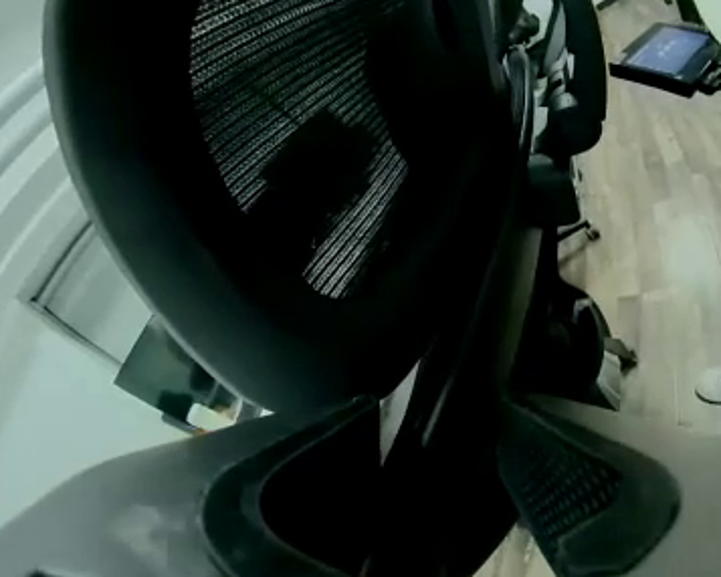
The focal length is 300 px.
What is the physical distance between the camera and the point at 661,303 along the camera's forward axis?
2.353ft

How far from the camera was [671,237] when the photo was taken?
74.8 cm

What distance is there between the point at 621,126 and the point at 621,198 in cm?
56.7

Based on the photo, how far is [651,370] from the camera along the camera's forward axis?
0.679 meters

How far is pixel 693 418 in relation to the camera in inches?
20.18

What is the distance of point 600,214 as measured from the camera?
1059mm

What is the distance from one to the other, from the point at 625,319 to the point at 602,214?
531mm

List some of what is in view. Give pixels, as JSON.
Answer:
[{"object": "backrest", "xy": [287, 77]}]

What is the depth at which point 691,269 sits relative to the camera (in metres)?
0.654

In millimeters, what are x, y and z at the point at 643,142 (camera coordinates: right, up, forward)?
(1350, 694, 968)

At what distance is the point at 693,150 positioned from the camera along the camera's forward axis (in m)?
0.726

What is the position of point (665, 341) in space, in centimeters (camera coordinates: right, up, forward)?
(93.8, -20.9, 66.9)

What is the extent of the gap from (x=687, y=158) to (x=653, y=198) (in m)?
0.268

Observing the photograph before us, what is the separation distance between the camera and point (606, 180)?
1.086 metres

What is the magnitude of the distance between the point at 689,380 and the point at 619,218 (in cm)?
73.3
